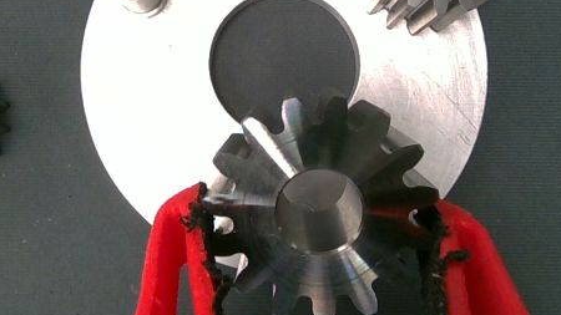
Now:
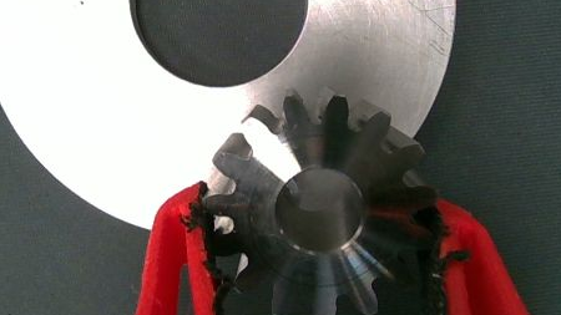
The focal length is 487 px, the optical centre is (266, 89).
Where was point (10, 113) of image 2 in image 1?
[106, 137]
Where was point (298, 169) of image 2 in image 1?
moved
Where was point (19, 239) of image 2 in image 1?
[94, 245]
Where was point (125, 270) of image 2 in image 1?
hidden
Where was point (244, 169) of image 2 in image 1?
on the gripper
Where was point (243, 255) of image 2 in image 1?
on the gripper
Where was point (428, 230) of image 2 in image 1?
on the gripper
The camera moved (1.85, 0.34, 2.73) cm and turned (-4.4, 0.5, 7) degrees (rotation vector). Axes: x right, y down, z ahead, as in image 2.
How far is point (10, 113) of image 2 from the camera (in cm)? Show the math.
In image 1: (106, 137)
Lens distortion: small
Without the rotation = (106, 137) rotated by (4.4, -0.5, -7) degrees = (107, 119)
Shift in x = 107 − 10 = 97 px
Pixels from centre = 107 − 266 = -159 px
Depth = (focal length × move right − pixels from centre × move ahead) / shift = (487 × 1.85 − (-159) × 2.73) / 97 = (900.95 − (-434.07)) / 97 = 1335.02 / 97 = 13.8 cm
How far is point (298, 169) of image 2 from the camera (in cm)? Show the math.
In image 1: it moved, so can't triangulate
Depth by eye ≈ 8.3 cm
